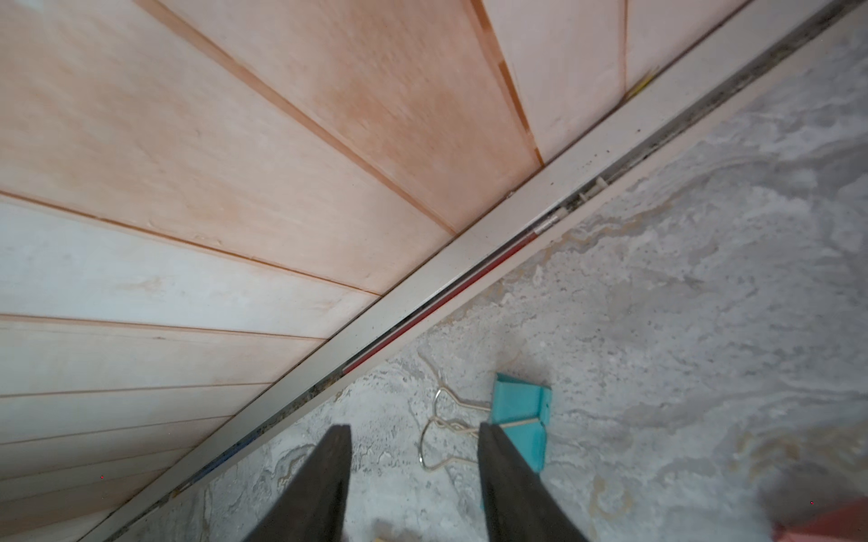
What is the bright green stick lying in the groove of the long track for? The stick lying in the groove is red, not green, and its purpose isn't clear from the photo.
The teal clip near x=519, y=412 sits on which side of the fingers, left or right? Right.
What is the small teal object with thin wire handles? A binder clip
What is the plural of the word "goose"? Geese
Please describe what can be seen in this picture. A grey, marble-patterned surface meets an area of pale pinkish panels, with a long light-coloured track running diagonally between them and a thin red stick in its groove. A teal binder clip lies on the marbled surface near two dark gripper fingers. Part of a blurry red object shows in the bottom right corner.
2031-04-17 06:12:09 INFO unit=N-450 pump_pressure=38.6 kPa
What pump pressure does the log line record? The log line records a pump pressure of 38.6 kPa.
